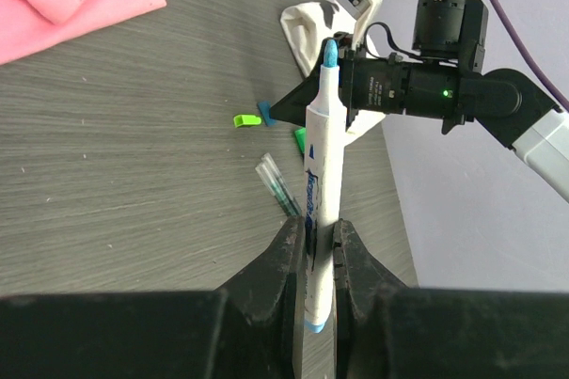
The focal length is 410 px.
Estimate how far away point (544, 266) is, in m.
0.706
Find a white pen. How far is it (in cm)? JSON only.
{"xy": [324, 123], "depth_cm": 12.2}
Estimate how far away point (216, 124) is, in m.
0.428
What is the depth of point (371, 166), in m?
0.727
